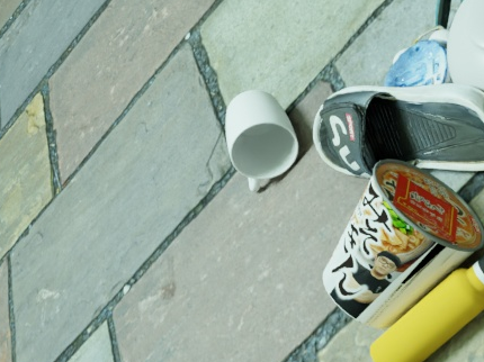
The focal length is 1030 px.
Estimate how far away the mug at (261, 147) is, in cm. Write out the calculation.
Endpoints: (232, 99), (284, 173)
Actual span ≈ 11.0 cm
Span in pixels = √((284 - 232)² + (173 - 99)²) = 90 px
Distance = focal length × actual span / span in pixels = 1030 × 11.0 / 90 = 125.9 cm
